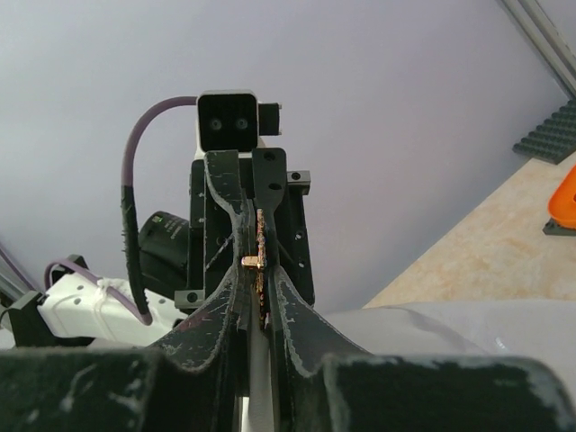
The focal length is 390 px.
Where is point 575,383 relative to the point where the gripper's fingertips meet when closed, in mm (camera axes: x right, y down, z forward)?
(271, 131, 210)

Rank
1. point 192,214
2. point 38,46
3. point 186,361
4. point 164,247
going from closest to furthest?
point 186,361 < point 192,214 < point 164,247 < point 38,46

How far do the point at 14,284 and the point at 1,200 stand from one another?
16.5cm

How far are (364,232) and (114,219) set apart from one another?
0.484 m

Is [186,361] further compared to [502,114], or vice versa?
[502,114]

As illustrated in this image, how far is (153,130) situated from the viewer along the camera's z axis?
69.2 cm

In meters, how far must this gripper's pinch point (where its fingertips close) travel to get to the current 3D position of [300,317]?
0.058

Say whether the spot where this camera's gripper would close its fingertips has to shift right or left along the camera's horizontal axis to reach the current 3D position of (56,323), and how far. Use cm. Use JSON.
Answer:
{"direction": "left", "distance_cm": 23.4}

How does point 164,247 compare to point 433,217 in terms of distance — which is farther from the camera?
point 433,217

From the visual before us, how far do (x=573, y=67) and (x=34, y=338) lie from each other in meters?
0.920

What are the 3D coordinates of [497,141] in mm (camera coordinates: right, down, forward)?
(396, -141, 752)

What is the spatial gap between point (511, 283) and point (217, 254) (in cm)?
46.9

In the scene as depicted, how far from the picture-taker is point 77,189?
70.9 centimetres

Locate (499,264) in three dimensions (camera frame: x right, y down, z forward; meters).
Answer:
(0.302, 0.069, 0.566)

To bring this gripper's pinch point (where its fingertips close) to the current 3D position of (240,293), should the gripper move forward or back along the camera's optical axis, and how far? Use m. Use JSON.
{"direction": "back", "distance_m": 0.040}

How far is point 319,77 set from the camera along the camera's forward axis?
2.289ft

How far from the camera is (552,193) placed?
59.7cm

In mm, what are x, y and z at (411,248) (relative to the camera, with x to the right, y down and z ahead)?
(247, 66, 792)

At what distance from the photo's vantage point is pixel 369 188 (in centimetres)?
75.6

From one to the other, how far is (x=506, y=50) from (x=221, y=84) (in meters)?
0.514

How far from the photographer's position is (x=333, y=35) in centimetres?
68.2

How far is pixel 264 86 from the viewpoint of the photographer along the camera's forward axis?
2.275ft

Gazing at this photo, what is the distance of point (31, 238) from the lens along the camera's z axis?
725mm

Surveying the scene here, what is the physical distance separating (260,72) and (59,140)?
38.3cm

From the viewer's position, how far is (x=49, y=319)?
15.51 inches

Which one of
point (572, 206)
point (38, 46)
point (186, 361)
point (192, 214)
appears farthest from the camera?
point (38, 46)

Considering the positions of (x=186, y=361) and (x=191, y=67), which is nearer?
(x=186, y=361)
